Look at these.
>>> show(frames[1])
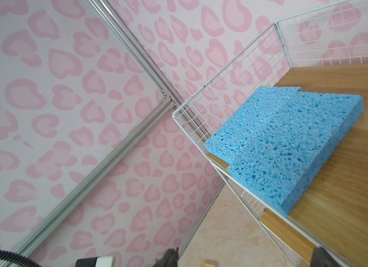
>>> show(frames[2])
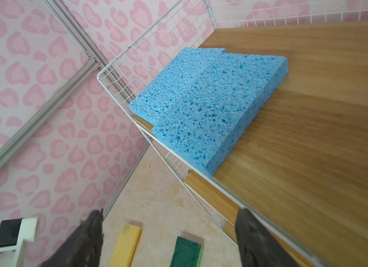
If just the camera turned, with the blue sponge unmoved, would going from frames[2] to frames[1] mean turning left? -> yes
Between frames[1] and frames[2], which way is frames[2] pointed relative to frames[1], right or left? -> right
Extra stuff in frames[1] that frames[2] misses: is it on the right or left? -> left
